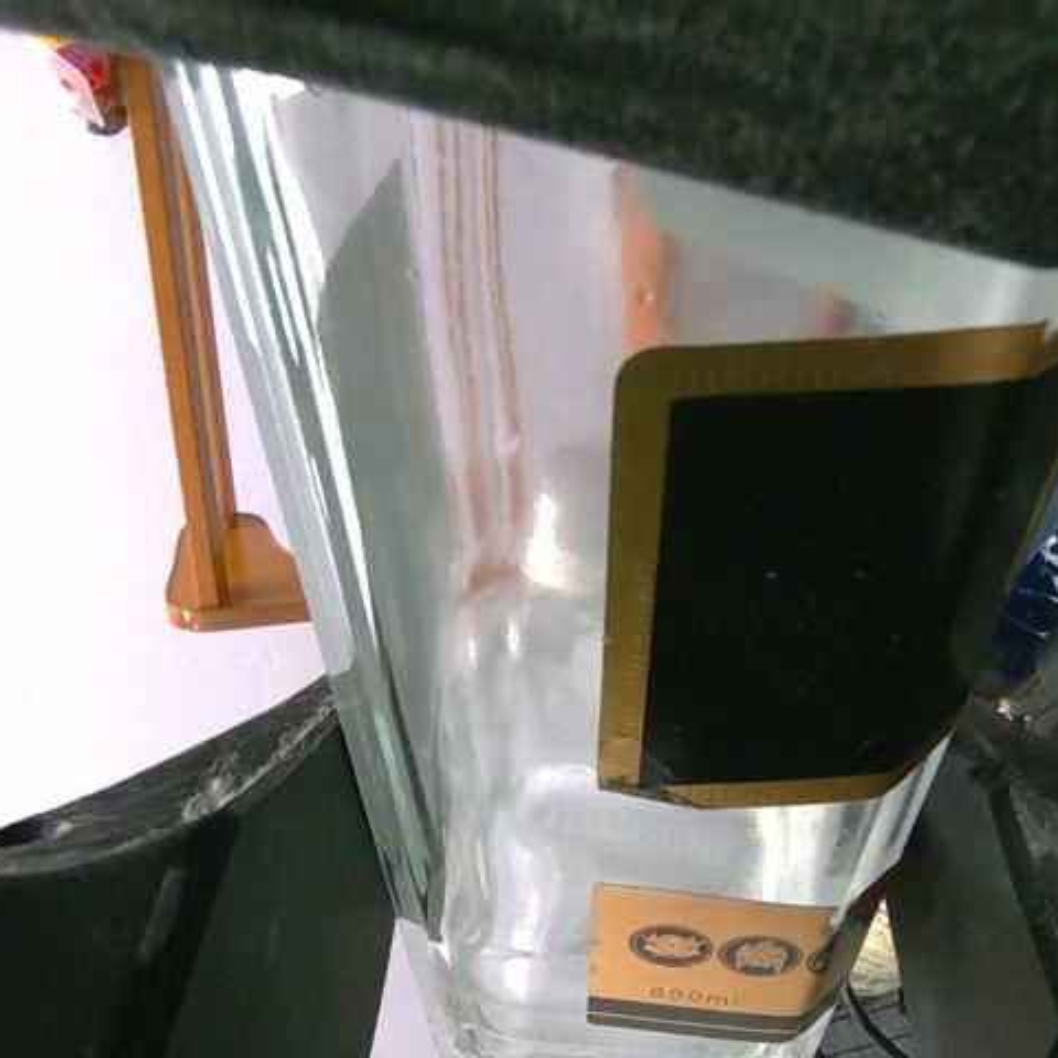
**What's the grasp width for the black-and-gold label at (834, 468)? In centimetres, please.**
3.2 centimetres

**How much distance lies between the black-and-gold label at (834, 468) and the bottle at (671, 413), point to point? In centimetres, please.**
1.2 centimetres

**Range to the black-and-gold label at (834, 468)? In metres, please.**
0.066 metres

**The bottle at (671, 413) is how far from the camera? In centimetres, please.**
6.5 centimetres

